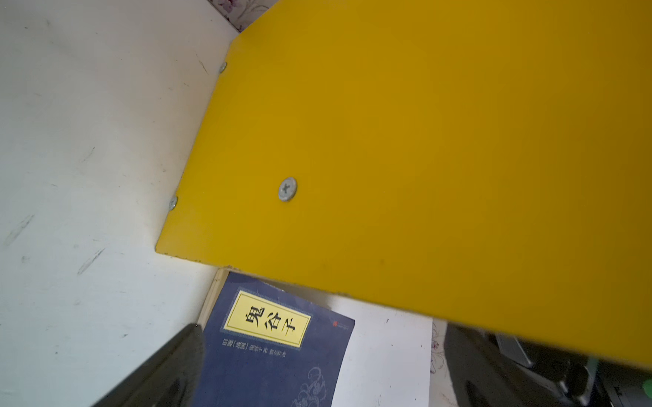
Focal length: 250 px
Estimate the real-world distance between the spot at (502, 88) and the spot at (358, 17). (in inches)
Approximately 3.4 inches.

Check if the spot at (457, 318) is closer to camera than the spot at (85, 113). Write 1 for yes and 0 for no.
1

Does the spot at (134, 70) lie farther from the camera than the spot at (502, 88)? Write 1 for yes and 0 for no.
1

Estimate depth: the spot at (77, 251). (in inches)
Approximately 6.3 inches.

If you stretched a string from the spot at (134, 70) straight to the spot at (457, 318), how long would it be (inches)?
Approximately 9.7 inches.

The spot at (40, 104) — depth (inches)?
Approximately 5.8 inches.

